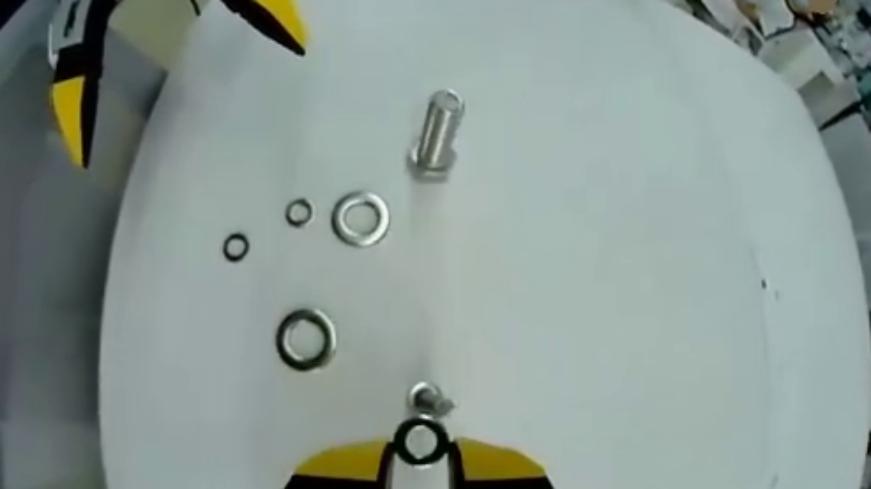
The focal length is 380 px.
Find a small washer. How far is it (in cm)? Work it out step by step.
Pixel: (357, 200)
Edge pixels: (333, 218), (389, 218)
Span in pixels = 389 - 333 = 56 px
Physical span: about 3.6 cm
Distance = focal length * physical span / span in pixels = 380 * 3.6 / 56 = 24.4 cm
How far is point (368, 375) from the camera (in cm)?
20.9
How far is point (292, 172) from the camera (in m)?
0.24
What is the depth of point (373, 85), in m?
0.26
